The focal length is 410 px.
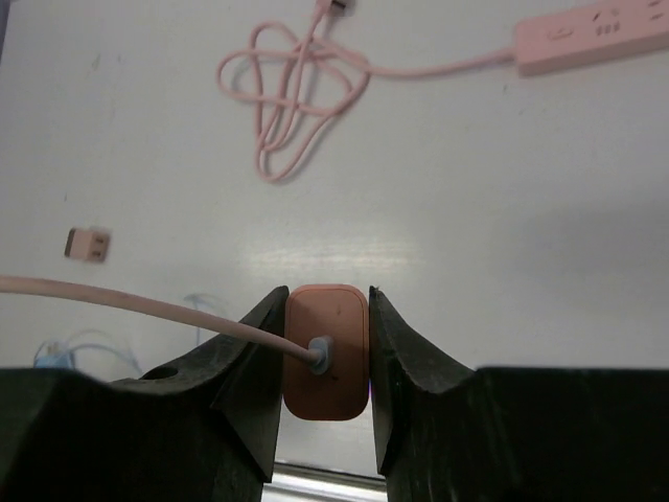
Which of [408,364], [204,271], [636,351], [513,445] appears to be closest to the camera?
[513,445]

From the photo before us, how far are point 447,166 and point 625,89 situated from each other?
16.7cm

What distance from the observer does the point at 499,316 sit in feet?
1.215

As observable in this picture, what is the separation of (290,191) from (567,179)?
0.924 feet

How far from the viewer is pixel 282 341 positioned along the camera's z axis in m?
0.107

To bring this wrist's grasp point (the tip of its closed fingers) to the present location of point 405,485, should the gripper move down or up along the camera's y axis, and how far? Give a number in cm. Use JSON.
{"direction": "down", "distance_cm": 2.6}

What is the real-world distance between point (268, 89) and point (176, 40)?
0.192 m

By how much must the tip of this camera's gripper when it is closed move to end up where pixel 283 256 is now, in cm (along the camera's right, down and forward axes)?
(-6.0, -1.0, 30.9)

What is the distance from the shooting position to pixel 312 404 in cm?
12.3

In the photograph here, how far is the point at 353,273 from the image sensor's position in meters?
0.426

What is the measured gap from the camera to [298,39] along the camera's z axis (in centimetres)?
50.1

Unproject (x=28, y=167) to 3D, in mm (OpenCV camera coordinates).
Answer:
(-506, -131, 654)

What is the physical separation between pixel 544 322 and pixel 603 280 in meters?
0.060

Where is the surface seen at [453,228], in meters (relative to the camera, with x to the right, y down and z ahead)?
(0.107, -0.020, 0.397)

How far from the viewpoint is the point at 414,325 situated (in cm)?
39.5

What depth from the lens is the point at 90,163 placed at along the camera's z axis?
60.1 centimetres

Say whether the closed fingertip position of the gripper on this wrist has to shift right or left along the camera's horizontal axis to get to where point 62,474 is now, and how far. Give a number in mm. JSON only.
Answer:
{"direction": "left", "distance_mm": 21}

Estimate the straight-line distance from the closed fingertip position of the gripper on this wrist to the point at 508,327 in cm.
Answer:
27.1

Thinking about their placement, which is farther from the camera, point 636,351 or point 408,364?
point 636,351

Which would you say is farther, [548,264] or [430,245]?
[430,245]

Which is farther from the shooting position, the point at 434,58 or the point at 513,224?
the point at 434,58

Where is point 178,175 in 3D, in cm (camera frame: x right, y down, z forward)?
(-21.5, -9.6, 53.4)

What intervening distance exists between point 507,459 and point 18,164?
2.783 ft

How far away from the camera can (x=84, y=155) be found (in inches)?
23.99

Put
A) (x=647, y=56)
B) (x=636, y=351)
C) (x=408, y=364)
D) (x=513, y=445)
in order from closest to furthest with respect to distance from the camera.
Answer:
(x=513, y=445)
(x=408, y=364)
(x=636, y=351)
(x=647, y=56)

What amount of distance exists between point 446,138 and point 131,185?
0.425 metres

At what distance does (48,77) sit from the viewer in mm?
673
